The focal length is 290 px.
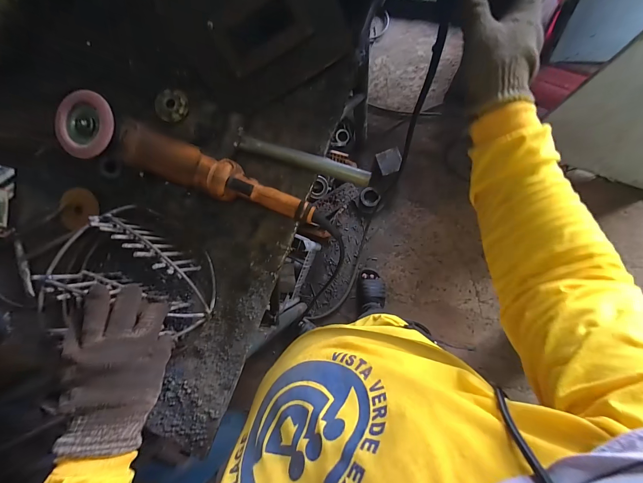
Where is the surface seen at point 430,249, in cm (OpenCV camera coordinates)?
(47.9, 3.5, 126.5)

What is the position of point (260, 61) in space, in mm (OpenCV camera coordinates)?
(-90, -265, 424)

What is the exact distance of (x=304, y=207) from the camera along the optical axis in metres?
0.397

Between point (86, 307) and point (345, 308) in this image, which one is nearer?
point (86, 307)

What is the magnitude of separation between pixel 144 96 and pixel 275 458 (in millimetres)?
639

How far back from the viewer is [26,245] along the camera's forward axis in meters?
0.515

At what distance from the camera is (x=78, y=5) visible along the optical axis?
1.616 ft

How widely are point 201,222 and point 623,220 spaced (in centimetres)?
158.6

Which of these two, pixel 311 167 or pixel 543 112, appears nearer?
pixel 311 167

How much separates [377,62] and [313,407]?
145.8cm

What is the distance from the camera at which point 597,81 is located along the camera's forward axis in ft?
2.761

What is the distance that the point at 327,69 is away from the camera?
1.410 feet

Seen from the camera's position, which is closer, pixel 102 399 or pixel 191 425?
pixel 102 399

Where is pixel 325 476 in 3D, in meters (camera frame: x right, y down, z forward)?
(0.003, 0.174, 0.213)

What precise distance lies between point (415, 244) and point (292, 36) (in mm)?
1023

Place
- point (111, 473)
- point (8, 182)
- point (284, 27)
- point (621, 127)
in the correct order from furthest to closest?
point (621, 127), point (8, 182), point (284, 27), point (111, 473)

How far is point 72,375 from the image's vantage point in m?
0.307

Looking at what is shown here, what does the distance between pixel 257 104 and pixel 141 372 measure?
0.398 meters

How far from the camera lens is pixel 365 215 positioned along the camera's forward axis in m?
1.274

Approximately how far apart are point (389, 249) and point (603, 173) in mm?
879

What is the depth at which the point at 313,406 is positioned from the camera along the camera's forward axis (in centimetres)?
27.2

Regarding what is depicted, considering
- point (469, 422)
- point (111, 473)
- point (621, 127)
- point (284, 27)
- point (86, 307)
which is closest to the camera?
point (469, 422)

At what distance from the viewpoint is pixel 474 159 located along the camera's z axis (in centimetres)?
33.2
